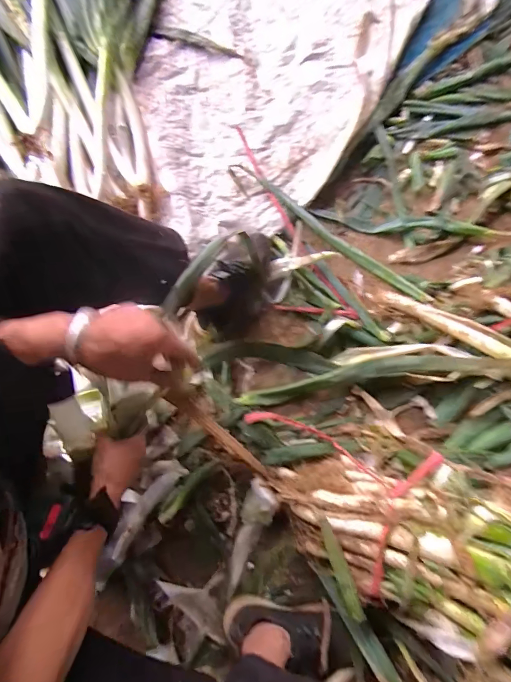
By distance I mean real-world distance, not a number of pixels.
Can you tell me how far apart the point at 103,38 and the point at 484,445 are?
1171mm

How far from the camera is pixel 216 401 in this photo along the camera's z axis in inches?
30.39

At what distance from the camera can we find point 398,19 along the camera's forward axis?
966mm

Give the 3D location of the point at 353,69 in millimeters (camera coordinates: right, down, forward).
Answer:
(239, -663, 918)

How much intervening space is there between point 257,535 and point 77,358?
1.835 ft

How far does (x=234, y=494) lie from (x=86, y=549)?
372mm

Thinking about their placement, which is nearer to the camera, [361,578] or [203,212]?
[361,578]

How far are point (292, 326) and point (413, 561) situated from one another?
0.466m

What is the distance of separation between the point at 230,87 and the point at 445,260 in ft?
2.145

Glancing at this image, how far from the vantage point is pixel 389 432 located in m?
0.744

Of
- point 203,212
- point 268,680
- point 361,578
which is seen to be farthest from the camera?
point 203,212

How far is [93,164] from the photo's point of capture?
2.766 ft

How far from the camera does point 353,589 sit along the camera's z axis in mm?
608

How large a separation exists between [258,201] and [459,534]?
2.422 feet

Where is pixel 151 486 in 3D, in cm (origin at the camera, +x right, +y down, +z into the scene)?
(-19.9, 28.0, 72.0)

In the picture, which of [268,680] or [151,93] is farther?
[151,93]

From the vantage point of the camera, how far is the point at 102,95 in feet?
2.800

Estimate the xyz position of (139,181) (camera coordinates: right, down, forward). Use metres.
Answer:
(-0.254, -0.349, 0.822)

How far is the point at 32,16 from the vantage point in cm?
82.6

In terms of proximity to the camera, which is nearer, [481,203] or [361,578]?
[361,578]

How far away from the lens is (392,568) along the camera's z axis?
0.598 metres

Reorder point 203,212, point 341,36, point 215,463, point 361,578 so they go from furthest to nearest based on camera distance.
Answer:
point 341,36 → point 203,212 → point 215,463 → point 361,578

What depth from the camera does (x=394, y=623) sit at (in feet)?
2.189
